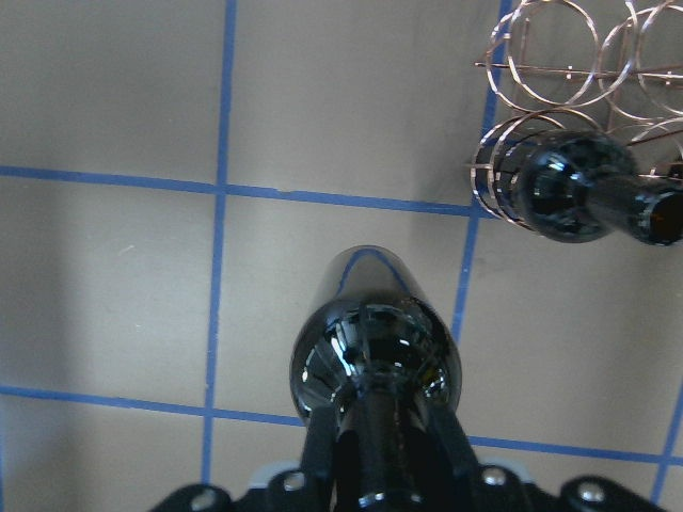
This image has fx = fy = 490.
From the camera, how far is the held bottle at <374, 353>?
18.2 centimeters
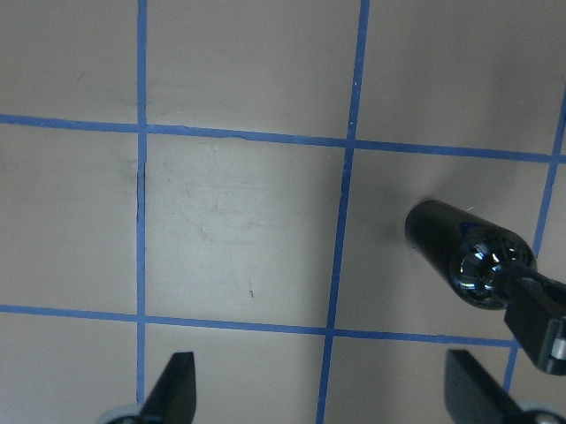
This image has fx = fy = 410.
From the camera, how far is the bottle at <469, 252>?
33.9 centimeters
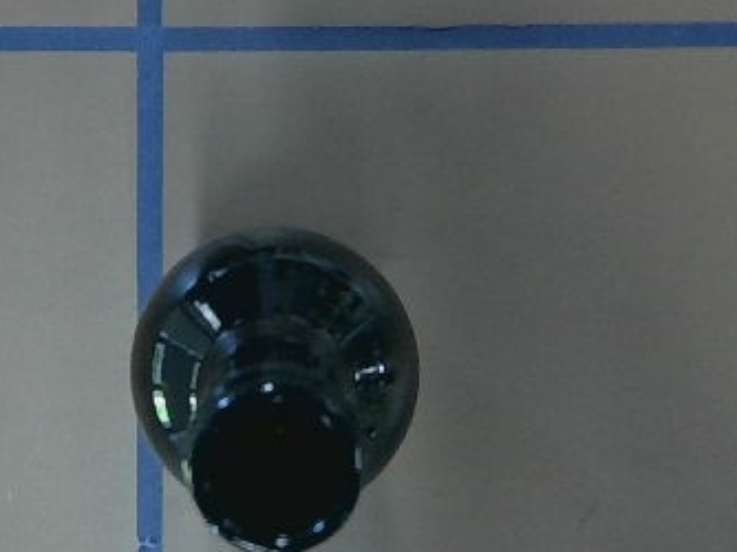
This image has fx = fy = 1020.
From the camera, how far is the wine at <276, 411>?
15.4 centimeters
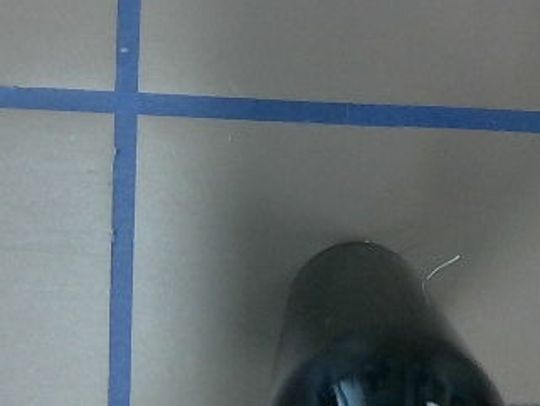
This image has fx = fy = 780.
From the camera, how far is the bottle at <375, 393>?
19.4 centimeters
